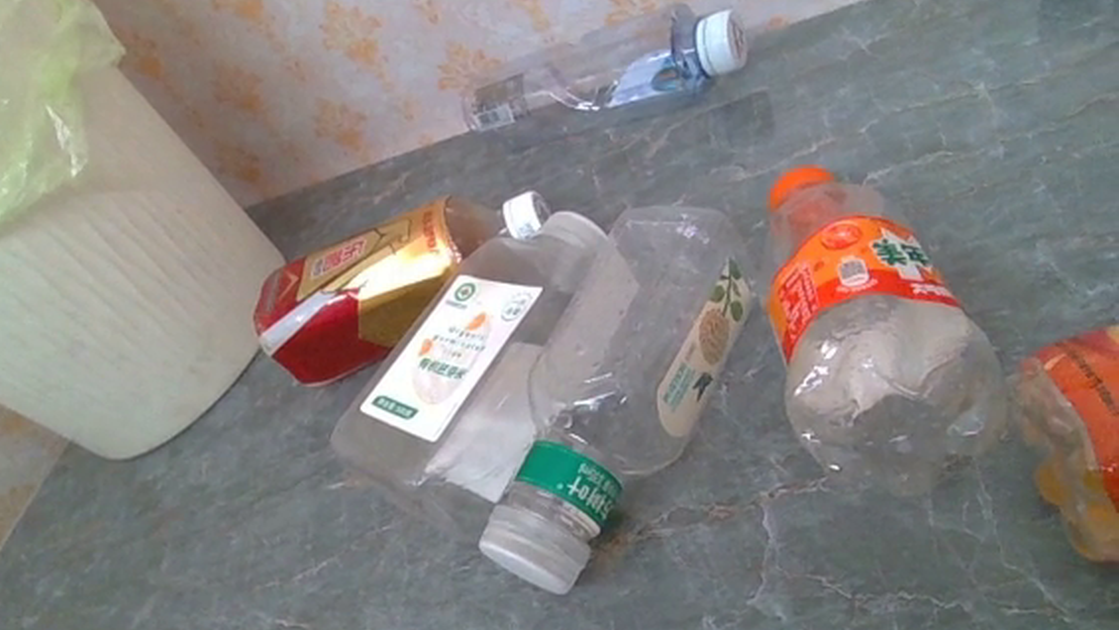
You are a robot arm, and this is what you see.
- If a detector's box for the orange-capped bottle @ (872, 331) landed squarely on the white-labelled bottle @ (446, 361), is the box displaced to the right or left of where it belongs? Answer in JSON.
- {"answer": "left"}
- An arm moving in from the image's right side grabs the first object it reaches horizontally. Which is it, the orange-capped bottle @ (872, 331) or the white-labelled bottle @ (446, 361)? Answer in JSON.
- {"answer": "the orange-capped bottle"}
- Is the strip of image to the left of the red-and-gold bottle @ (357, 282) wider than the strip to its right? Answer in JSON.
- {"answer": "no"}
- Should someone behind the camera, looking the same way, grab the red-and-gold bottle @ (357, 282) with their right or left hand if they want to reach across their body? Answer in JSON.
- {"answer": "right"}
- If the camera's near clipping plane were pushed steadily outward, which of the orange-capped bottle @ (872, 331) or the white-labelled bottle @ (446, 361) would get clipped first? Answer in JSON.
- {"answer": "the orange-capped bottle"}
